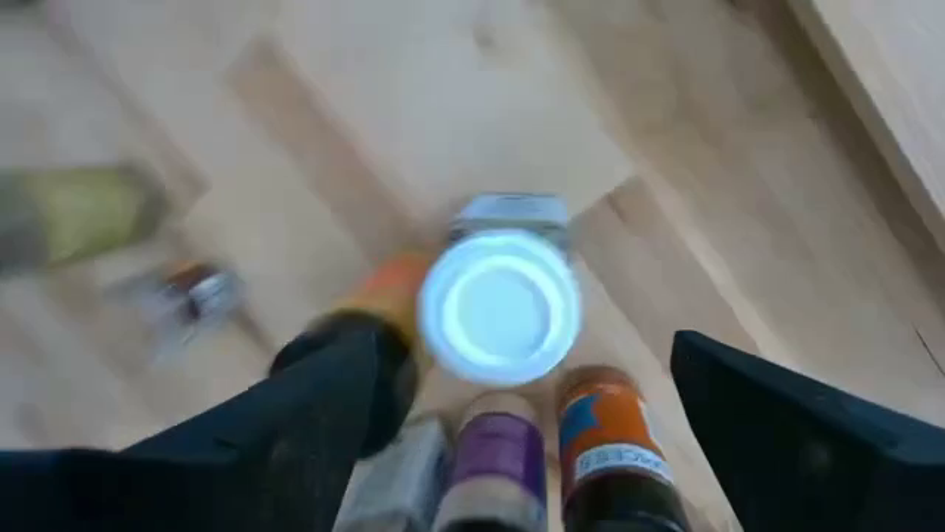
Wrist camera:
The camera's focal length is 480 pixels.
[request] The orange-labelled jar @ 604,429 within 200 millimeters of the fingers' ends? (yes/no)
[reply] yes
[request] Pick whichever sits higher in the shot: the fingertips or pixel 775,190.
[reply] In the shot, pixel 775,190 appears higher than the fingertips.
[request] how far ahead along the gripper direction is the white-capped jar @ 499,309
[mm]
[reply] About 24 millimeters along the axis.
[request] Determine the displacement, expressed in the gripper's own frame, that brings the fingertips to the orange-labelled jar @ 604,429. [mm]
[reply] You'd move 39 millimeters right, 72 millimeters down and 63 millimeters forward.
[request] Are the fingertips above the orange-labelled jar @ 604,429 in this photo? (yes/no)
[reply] Yes.
